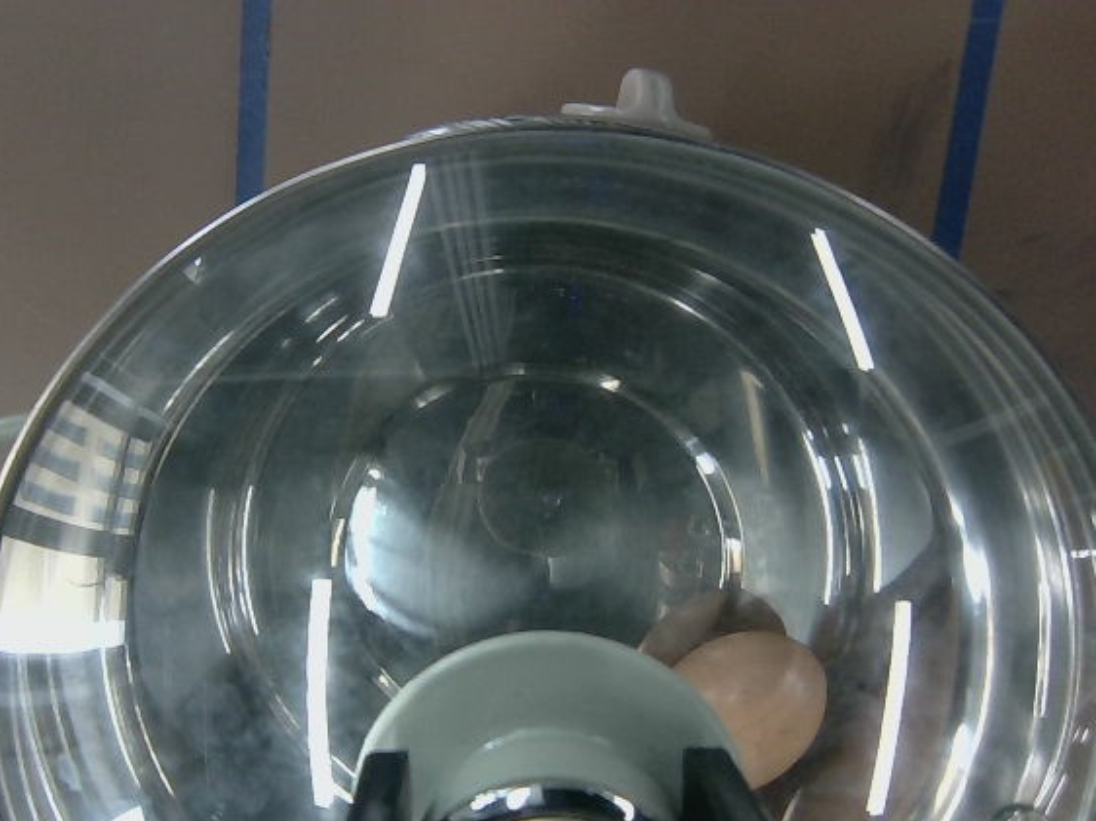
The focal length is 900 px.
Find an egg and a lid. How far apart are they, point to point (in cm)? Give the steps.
Egg: at (765, 683), depth ≈ 25.7 cm
Lid: at (508, 375), depth ≈ 25.7 cm
Gap in the image plane ≈ 11.5 cm
Depth gap = 25.7 - 25.7 = 0.0 cm
Total distance = √(gap in the image plane² + depth gap²) = √(11.5² + 0.0²) = 11.5 cm
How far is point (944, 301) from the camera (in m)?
0.179
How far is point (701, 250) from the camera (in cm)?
19.8
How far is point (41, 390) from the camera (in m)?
0.338
